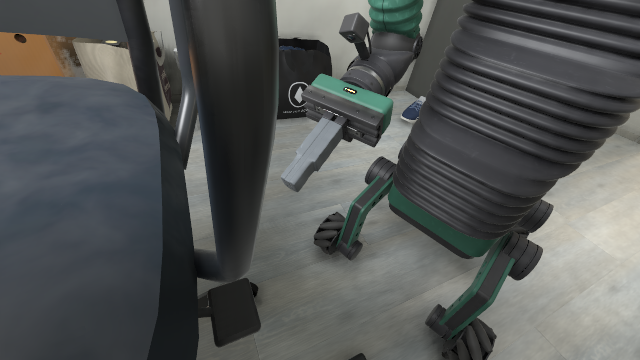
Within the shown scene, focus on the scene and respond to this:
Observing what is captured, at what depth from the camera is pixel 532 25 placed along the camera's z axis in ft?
1.301

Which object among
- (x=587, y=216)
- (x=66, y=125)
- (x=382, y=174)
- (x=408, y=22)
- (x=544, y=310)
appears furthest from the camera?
(x=587, y=216)

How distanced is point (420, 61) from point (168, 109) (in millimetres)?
1610

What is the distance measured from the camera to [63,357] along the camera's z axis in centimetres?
11.4

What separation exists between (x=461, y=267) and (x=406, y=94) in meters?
1.446

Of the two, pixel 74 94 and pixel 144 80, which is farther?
pixel 144 80

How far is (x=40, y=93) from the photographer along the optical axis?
0.875ft

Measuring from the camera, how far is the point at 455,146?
43.9cm

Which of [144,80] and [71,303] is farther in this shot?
[144,80]

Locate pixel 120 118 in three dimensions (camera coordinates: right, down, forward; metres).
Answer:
(-0.199, -0.061, 0.259)

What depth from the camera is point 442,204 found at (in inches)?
18.26

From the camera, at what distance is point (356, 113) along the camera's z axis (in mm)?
314

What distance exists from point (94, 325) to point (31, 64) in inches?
41.04

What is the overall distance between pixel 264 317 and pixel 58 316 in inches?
22.51

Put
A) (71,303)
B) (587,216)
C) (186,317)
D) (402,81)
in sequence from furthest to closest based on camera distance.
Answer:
(402,81) > (587,216) > (186,317) > (71,303)

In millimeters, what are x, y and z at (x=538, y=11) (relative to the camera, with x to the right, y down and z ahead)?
(326, -251, 387)

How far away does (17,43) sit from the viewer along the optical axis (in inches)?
28.18

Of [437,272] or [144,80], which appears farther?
[437,272]

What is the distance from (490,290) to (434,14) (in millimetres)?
1756

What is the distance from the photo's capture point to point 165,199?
8.01 inches

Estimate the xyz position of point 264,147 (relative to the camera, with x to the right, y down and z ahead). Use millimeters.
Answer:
(-16, -10, 77)

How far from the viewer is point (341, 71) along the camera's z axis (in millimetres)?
1658

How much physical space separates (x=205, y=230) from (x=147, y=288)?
27.51 inches
